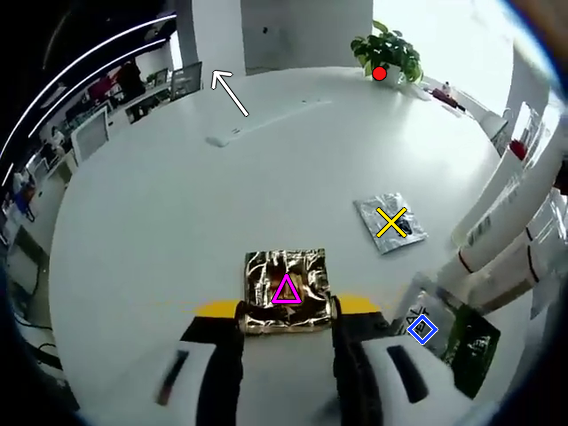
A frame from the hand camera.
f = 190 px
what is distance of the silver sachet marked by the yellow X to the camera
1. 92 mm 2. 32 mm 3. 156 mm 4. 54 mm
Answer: 3. 156 mm
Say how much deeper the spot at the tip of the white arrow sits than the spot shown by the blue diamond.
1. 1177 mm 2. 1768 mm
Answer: 2. 1768 mm
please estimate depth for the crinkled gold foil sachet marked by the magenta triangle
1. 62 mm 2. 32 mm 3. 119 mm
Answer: 3. 119 mm
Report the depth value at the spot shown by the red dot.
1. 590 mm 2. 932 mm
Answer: 1. 590 mm
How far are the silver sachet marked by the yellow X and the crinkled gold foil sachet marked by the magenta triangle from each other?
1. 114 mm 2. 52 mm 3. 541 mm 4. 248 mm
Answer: 1. 114 mm
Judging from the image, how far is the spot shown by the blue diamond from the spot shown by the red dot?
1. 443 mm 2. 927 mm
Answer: 2. 927 mm
